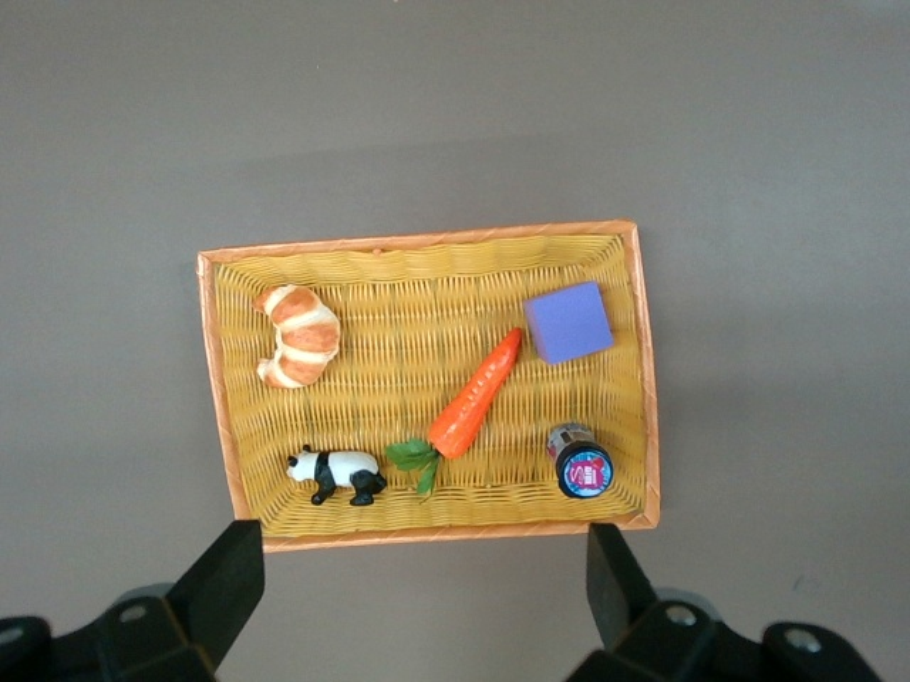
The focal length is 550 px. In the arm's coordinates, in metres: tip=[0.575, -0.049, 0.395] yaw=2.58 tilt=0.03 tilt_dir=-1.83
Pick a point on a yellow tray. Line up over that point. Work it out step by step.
Yellow tray: at (428, 239)
Where the gripper would land: (453, 385)
Offset right in the image ≈ -0.019 m
Offset up in the image ≈ 0.138 m
Image right, in the arm's axes = (cos(yaw), sin(yaw)) = (cos(2.58), sin(2.58)) = (-0.846, 0.533)
Image up, in the arm's axes = (-sin(yaw), cos(yaw)) = (-0.533, -0.846)
Move = offset right * image right + offset up * image up = -0.019 * (-0.846, 0.533) + 0.138 * (-0.533, -0.846) = (-0.057, -0.127) m
Target = tip + move = (0.575, -0.049) + (-0.057, -0.127) = (0.518, -0.176) m
Length of the move = sqrt((-0.057)^2 + (-0.127)^2) = 0.139 m
Lined up already (within 0.02 m)? 0.139 >= 0.02, so no
